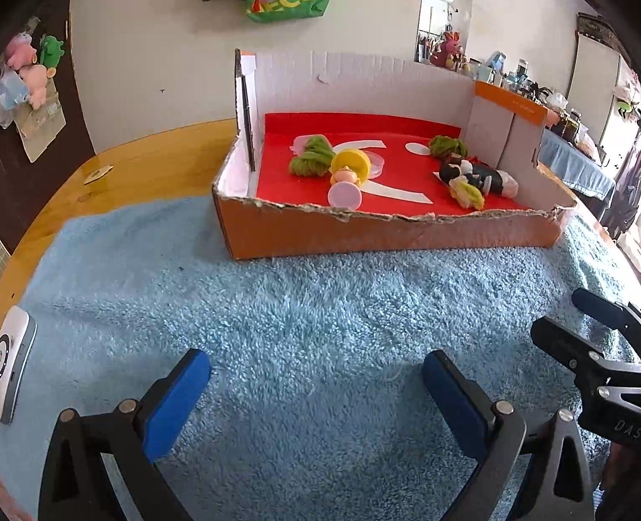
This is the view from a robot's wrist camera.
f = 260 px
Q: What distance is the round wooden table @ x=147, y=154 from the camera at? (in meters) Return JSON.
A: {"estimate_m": 0.290}
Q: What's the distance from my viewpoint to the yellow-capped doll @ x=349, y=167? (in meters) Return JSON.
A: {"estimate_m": 0.186}
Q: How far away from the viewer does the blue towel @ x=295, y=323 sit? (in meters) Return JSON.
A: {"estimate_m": 0.120}
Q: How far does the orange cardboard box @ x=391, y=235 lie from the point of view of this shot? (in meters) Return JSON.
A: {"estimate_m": 0.133}
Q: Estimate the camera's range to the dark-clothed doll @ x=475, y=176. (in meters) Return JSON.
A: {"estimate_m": 0.198}
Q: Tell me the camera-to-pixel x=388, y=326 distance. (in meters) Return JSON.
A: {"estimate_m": 0.120}
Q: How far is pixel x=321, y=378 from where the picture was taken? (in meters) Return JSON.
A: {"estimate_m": 0.103}
